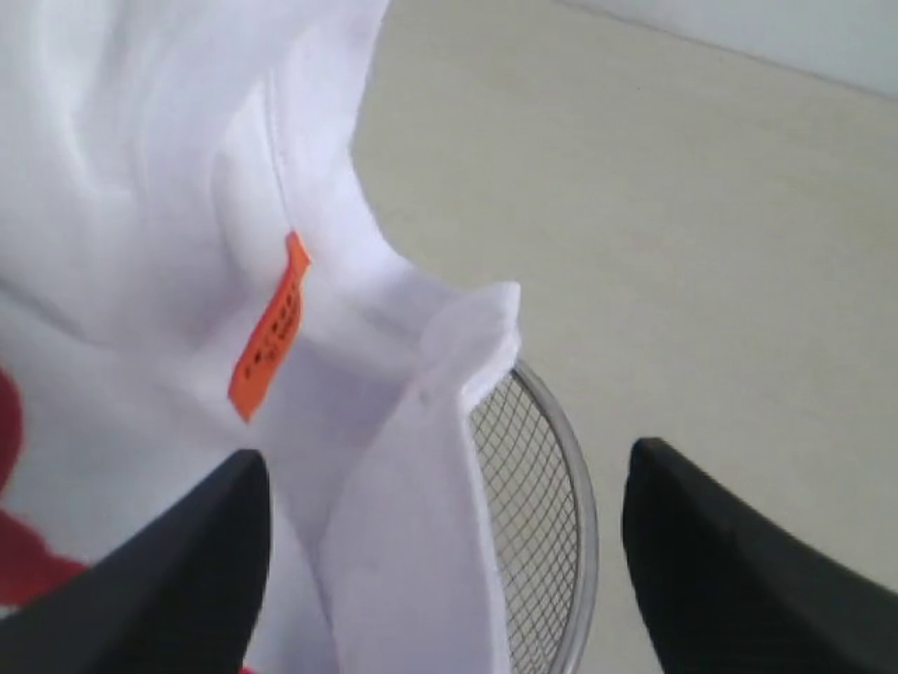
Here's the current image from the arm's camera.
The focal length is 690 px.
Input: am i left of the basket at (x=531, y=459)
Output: Yes
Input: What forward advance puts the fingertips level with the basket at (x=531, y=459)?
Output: 16.8 centimetres
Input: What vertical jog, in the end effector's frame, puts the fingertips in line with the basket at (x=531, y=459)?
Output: Down: 10.0 centimetres
